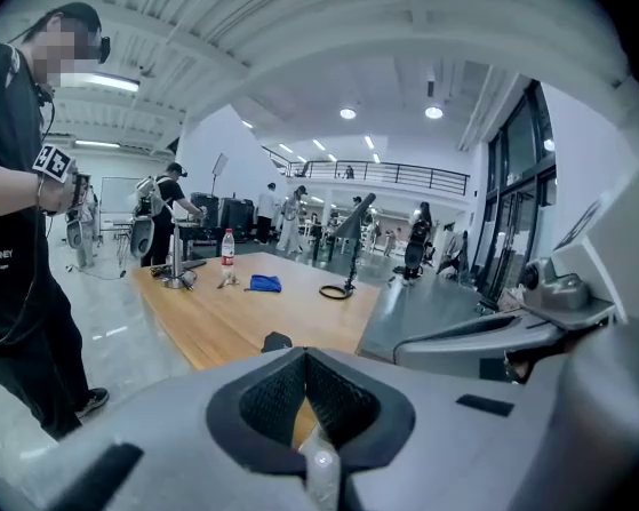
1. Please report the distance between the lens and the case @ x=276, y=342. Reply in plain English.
The camera is separated from the case @ x=276, y=342 by 35.4 centimetres.
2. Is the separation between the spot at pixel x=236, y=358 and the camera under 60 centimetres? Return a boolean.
True
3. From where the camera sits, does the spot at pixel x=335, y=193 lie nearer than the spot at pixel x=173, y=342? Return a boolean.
False
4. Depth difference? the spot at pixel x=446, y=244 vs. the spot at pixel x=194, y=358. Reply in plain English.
Relative to the camera, the spot at pixel x=446, y=244 is deeper than the spot at pixel x=194, y=358 by 475.4 centimetres.
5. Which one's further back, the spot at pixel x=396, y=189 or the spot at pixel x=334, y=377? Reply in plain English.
Between the spot at pixel x=396, y=189 and the spot at pixel x=334, y=377, the object deeper in the scene is the spot at pixel x=396, y=189.
